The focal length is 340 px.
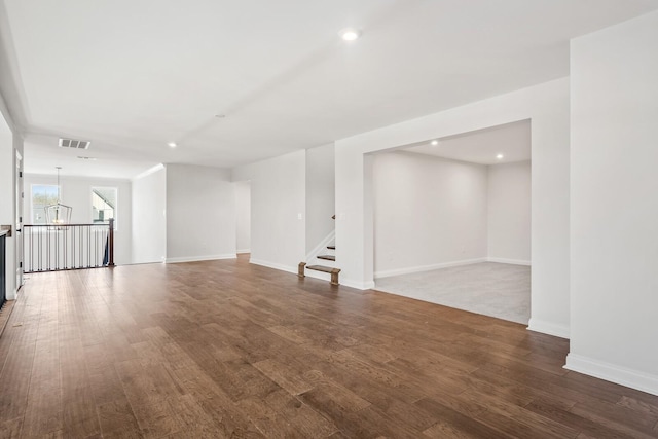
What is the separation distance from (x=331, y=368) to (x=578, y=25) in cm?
313

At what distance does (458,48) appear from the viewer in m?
2.78

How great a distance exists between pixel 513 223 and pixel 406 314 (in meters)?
5.62

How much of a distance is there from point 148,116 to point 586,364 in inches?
214

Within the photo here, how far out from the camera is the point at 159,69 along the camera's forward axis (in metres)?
3.16

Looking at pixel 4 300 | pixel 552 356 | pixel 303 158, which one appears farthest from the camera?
pixel 303 158

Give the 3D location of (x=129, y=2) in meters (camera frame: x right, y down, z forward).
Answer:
(-1.26, -1.37, 2.17)

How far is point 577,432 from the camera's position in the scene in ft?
6.15

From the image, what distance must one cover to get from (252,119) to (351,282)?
9.94ft

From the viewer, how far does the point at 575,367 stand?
104 inches

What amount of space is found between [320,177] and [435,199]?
2584 mm

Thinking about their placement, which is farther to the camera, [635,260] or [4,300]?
[4,300]

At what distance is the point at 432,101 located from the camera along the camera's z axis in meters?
3.99

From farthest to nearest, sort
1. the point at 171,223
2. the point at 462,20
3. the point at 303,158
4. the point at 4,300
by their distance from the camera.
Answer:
the point at 171,223, the point at 303,158, the point at 4,300, the point at 462,20

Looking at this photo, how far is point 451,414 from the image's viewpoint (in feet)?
6.72

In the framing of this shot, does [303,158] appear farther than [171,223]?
No

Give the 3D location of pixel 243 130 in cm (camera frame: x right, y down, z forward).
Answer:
(-134, -140, 537)

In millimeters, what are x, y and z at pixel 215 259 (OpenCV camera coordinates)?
(-3076, 1086, 9297)

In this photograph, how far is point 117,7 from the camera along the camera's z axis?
2.22 m

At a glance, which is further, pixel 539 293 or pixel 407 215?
pixel 407 215

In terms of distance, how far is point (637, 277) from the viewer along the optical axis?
94.7 inches

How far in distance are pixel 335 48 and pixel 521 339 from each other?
3.15 m

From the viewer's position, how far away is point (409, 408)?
83.3 inches
